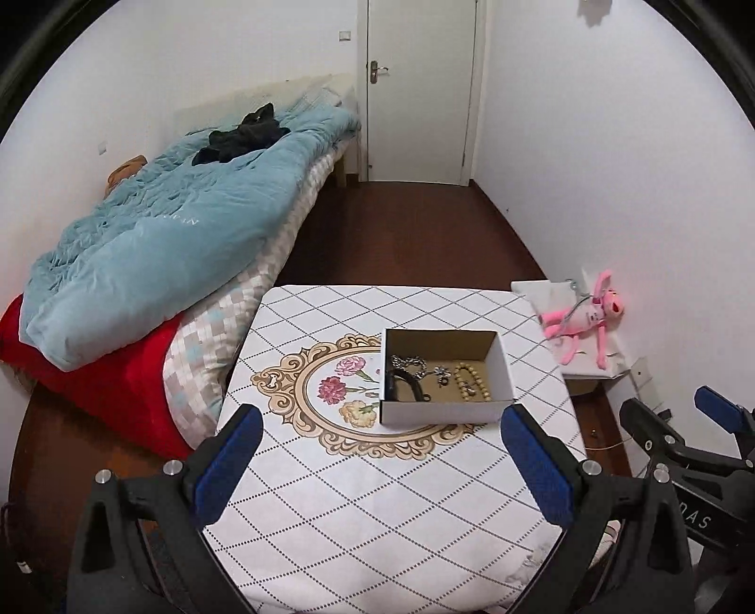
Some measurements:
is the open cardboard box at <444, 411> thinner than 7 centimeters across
no
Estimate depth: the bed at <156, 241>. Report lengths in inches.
16.1
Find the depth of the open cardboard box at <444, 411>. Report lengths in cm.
35.1
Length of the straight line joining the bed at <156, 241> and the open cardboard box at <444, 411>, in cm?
57.2
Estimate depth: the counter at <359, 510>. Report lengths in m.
0.299
